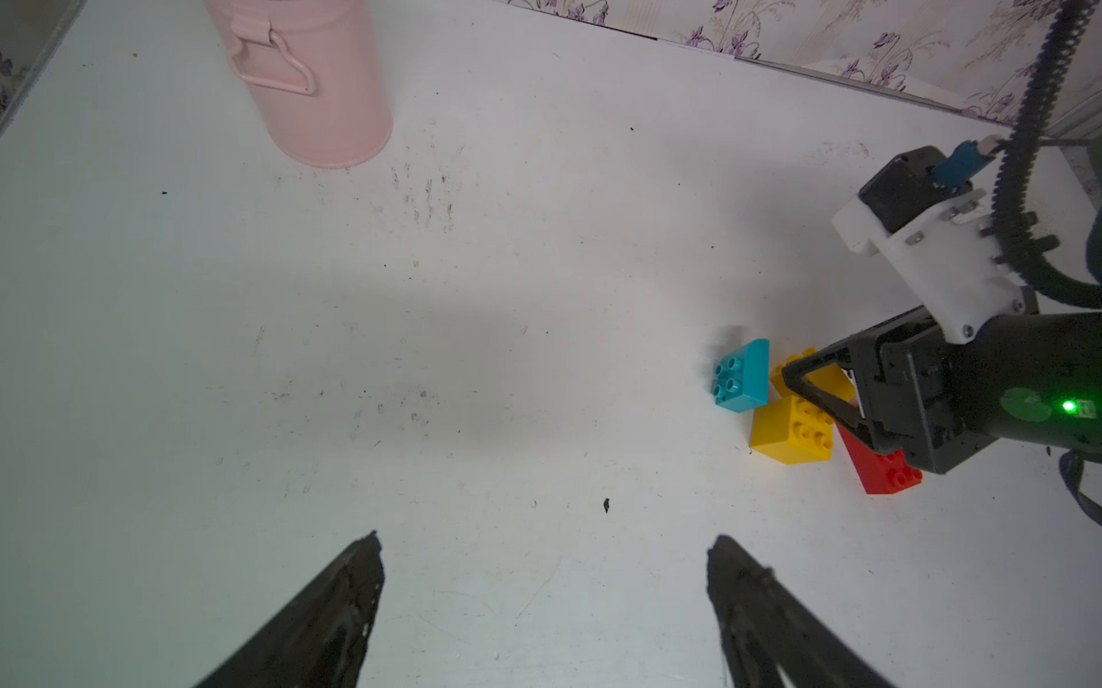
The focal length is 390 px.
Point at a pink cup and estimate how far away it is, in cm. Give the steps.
Position in the image: (317, 84)
Opposite edges: (248, 89), (378, 62)
Apparent span = sqrt((378 - 248)**2 + (89 - 62)**2) = 133 px
Real span ~ 8.4 cm
Distance = focal length * real span / apparent span = 390 * 8.4 / 133 = 24.6 cm
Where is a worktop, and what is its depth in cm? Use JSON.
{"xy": [477, 356], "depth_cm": 27.5}
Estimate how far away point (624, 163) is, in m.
0.37
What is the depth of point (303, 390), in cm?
24.5
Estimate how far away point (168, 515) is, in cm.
21.1
